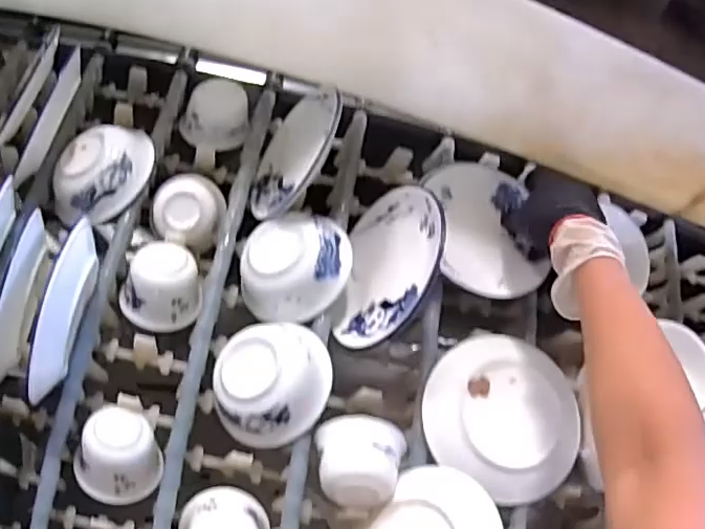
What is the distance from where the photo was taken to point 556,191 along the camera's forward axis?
58.9cm

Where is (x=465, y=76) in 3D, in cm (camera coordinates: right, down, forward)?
(10.7, -18.7, 61.1)

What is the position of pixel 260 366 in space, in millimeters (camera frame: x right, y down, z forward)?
(-75, 82, 516)

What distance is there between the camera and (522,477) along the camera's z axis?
0.523 meters

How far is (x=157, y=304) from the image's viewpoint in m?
0.557

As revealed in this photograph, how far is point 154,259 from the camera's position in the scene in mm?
557

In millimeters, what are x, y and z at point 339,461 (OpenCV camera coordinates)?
(-12, 156, 498)

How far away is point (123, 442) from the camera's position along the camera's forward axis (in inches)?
18.81

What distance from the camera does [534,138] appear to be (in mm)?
660

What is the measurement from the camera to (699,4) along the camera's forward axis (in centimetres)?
220.5

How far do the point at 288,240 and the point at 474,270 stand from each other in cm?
17.6

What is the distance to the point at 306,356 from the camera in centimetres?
52.6

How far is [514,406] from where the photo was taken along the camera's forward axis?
0.550m
